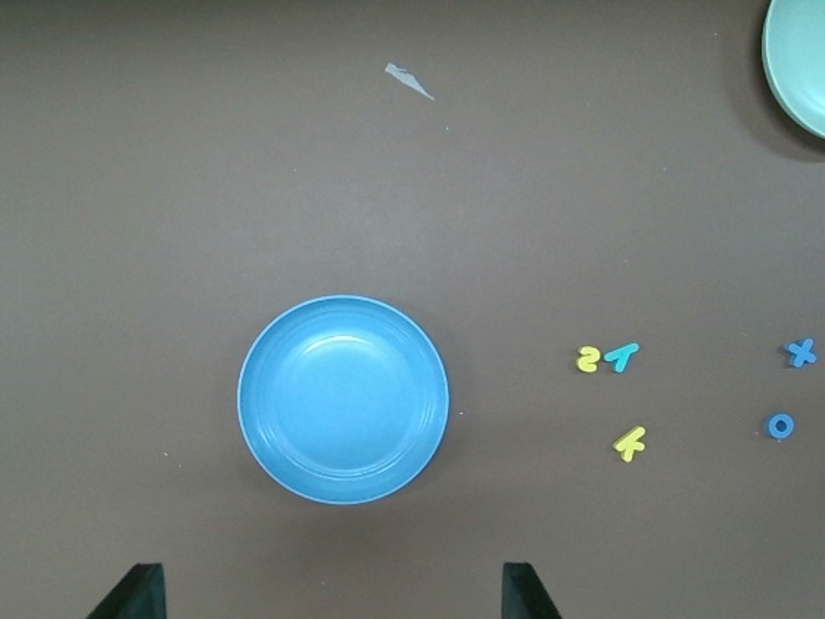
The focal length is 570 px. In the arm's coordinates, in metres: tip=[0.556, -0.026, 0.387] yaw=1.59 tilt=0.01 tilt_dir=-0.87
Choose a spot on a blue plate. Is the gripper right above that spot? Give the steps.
Blue plate: pixel (342, 404)
Spot straight below the gripper: (364, 387)
Gap right in the image ≈ -0.021 m
Gap up in the image ≈ -0.017 m
Image right, in the arm's axes = (cos(yaw), sin(yaw)) = (cos(1.59), sin(1.59)) = (-0.019, 1.000)
Image up, in the arm's axes = (-sin(yaw), cos(yaw)) = (-1.000, -0.019)
Move = gap right * image right + gap up * image up = -0.021 * (-0.019, 1.000) + (-0.017) * (-1.000, -0.019) = (0.017, -0.021) m
Target = tip + move = (0.556, -0.026) + (0.017, -0.021) = (0.573, -0.047) m
Length of the move = sqrt(0.017^2 + (-0.021)^2) = 0.027 m
Lined up (within 0.02 m)? 0.027 >= 0.02, so no
